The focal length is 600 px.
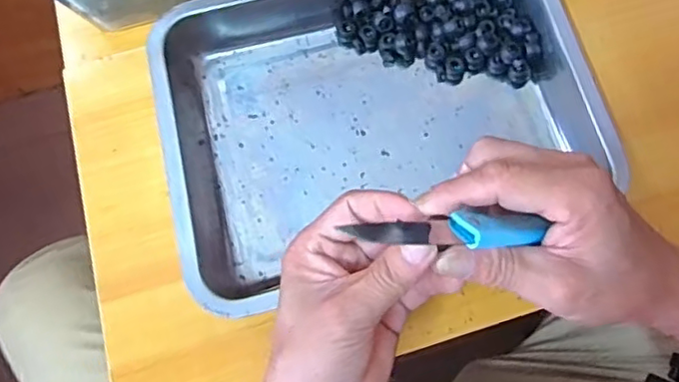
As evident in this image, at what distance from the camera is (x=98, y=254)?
467mm

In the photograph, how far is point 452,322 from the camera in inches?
16.97

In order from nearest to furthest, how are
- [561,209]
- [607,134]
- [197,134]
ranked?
1. [561,209]
2. [607,134]
3. [197,134]

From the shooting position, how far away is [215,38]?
494 mm

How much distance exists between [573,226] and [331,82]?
26.4 cm

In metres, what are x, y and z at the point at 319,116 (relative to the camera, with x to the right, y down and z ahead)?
(-0.016, -0.060, 0.477)

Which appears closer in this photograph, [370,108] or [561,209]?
[561,209]

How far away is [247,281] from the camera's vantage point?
0.443 meters

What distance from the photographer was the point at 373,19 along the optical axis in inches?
18.88

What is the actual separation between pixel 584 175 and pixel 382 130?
221 millimetres

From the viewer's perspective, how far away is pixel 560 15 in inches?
17.03

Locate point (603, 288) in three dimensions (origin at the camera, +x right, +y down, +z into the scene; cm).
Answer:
(12.4, 4.6, 27.5)

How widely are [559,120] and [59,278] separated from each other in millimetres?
437

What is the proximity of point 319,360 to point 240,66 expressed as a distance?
284 mm

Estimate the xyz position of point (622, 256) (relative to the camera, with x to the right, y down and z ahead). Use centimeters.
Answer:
(13.2, 3.1, 27.1)

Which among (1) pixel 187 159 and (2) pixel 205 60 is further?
(2) pixel 205 60

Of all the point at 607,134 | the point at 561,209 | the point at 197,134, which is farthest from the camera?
the point at 197,134

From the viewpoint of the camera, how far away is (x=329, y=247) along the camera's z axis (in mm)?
320

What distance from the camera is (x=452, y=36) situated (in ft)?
1.549

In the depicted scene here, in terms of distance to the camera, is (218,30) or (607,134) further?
(218,30)

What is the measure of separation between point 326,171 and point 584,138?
0.643 ft

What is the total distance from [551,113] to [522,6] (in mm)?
94

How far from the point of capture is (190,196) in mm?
427
